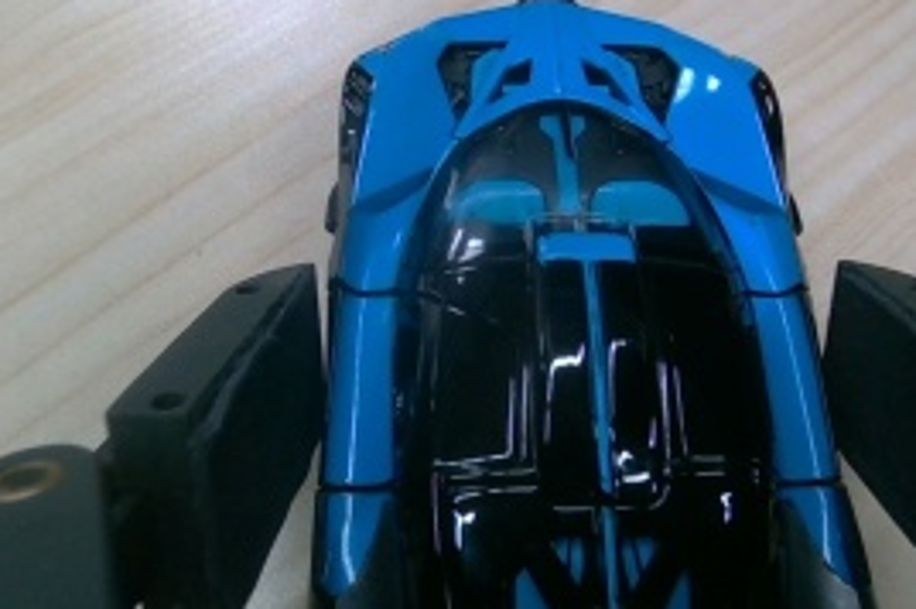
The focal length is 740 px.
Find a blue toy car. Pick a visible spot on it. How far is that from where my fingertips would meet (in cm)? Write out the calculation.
Where the fingertips would meet: pixel (562, 313), depth: about 11.4 cm
Blue toy car: pixel (586, 518), depth: about 6.9 cm
Ahead = object depth - fingertip depth = 6.9 - 11.4 = -4.5 cm
Right of the fingertips: about -0.2 cm
Down from the fingertips: about 1.6 cm
Straight-line distance = sqrt(ahead^2 + right^2 + down^2) = sqrt((-4.5)^2 + (-0.2)^2 + 1.6^2) = 4.8 cm
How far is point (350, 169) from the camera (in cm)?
9.3
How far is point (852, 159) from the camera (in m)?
0.139
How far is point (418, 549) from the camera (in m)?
0.070
